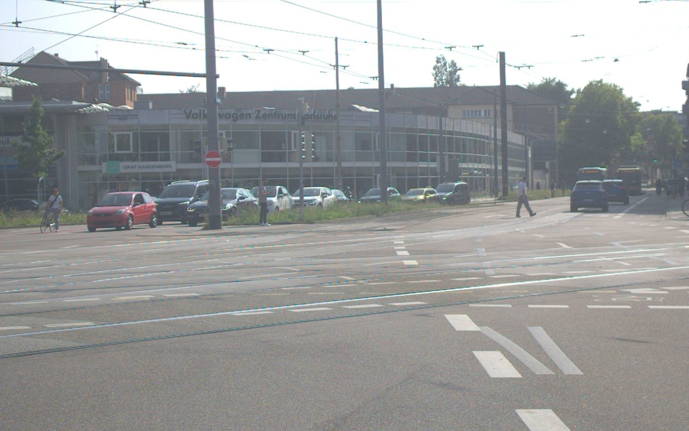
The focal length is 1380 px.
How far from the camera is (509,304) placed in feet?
54.3

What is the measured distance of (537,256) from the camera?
2655 cm

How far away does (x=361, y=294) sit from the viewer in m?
18.1

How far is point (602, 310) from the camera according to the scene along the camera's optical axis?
16004 mm

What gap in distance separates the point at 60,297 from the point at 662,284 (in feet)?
27.3

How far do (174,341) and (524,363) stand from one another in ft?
11.2

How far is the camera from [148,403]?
9.73 meters

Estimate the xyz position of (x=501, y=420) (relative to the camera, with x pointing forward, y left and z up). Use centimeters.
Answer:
(906, -103, -134)

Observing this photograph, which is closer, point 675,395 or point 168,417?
point 168,417

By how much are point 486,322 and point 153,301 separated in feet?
16.8

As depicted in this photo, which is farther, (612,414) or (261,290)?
(261,290)

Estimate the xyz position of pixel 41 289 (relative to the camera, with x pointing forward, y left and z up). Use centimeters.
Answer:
(2031, 447, -108)

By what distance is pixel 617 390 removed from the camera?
33.8ft

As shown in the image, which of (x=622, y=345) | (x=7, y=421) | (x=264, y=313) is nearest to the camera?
(x=7, y=421)

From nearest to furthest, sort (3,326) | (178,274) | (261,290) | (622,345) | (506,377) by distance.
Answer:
(506,377), (622,345), (3,326), (261,290), (178,274)

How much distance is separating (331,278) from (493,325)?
7244 mm

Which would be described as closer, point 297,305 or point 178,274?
point 297,305

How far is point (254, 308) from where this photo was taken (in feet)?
54.0

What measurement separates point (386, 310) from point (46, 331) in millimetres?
3919

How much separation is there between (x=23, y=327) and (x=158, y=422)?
19.5ft

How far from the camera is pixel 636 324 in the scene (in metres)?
14.7

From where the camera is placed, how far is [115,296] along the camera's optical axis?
18.7 meters

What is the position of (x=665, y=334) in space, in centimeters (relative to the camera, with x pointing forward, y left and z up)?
(1362, -317, -116)
